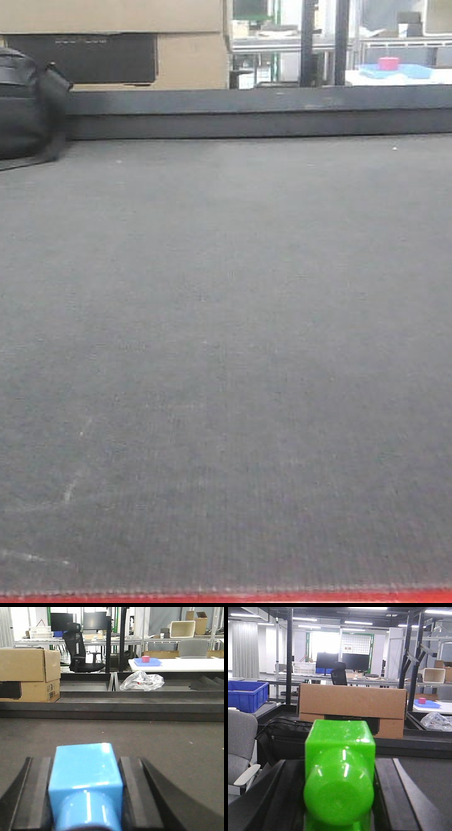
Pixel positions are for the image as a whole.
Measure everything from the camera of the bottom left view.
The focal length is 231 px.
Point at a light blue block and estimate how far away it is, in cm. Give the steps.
Location: (84, 780)
Endpoints: (48, 786), (122, 786)
Apparent size = 122 − 48 = 74 px
Physical size ≈ 2.8 cm
Distance = focal length × physical size / apparent size = 231 × 2.8 / 74 = 8.7 cm
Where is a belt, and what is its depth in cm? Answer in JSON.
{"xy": [178, 747], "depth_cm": 74.2}
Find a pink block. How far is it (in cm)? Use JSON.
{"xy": [146, 659], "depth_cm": 216.6}
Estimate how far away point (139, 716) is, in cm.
92.9
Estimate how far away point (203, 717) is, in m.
0.903
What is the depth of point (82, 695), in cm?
120.7
